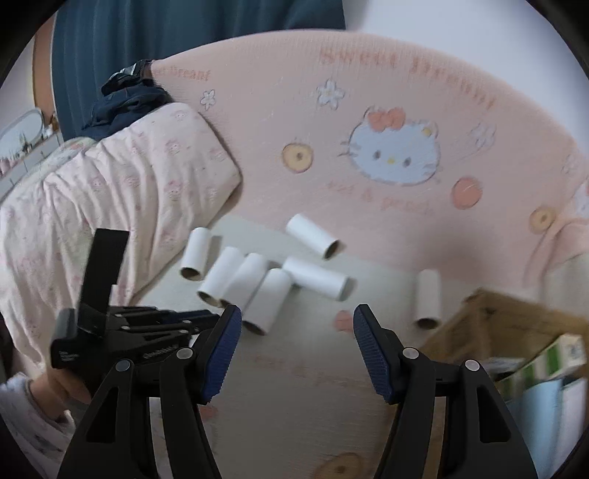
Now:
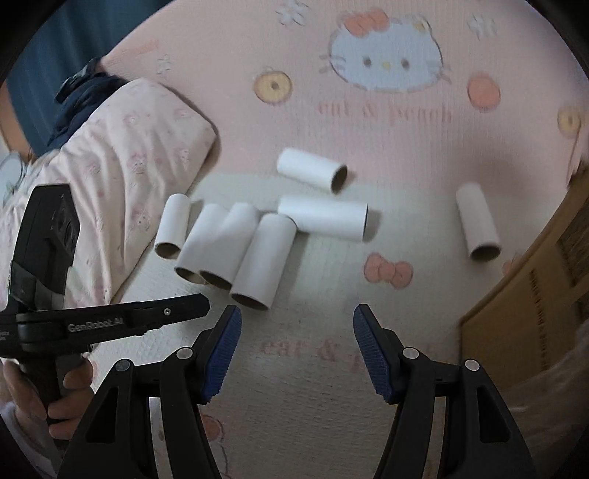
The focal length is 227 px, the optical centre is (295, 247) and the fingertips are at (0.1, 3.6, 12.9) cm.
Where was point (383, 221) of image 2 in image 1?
[356, 287]
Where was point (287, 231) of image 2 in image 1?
[286, 283]
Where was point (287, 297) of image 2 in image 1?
[278, 329]
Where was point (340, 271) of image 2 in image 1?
[317, 318]
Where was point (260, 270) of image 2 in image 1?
[263, 307]
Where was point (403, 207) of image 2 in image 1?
[374, 279]
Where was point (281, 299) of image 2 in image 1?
[274, 330]
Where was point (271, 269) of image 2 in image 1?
[271, 307]
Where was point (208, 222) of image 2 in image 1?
[228, 262]
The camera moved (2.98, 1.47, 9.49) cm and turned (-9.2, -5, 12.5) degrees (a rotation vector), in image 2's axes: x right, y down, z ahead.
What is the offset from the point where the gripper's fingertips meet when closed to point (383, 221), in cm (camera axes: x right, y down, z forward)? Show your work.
In image 1: (356, 287)
Lens distortion: too large to triangulate
Depth by eye ≈ 23.6 cm
Right of the camera ≈ 9.6 cm
Down from the camera ≈ -2.8 cm
From the fingertips = (right, down, depth) − fingertips = (9.6, -2.8, 23.6) − (0.1, 3.6, 12.9) = (9.5, -6.4, 10.7) cm
Between the fingers? no
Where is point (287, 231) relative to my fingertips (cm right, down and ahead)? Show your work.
In image 1: (286, 283)
Lens distortion: small
With the camera's turn undone = (286, 283) rotated by (9.2, 5, -12.5) degrees = (310, 245)
Shift in x = 310 − 287 = 23 px
Pixels from centre = 310 − 295 = 15 px
Depth = (focal length × move right − pixels from centre × move ahead) / shift = (227 × 2.98 − 15 × 9.49) / 23 = (676.46 − 142.35) / 23 = 534.11 / 23 = 23.2 cm
Right of the camera = (x − centre x) × depth / focal length = (287 − 295) × 23.2 / 227 = -0.8 cm
Down from the camera = (y − centre y) × depth / focal length = (231 − 247) × 23.2 / 227 = -1.6 cm
From the fingertips = (right, down, depth) − fingertips = (-0.8, -1.6, 23.2) − (0.1, 3.6, 12.9) = (-0.9, -5.2, 10.3) cm
Between the fingers? no
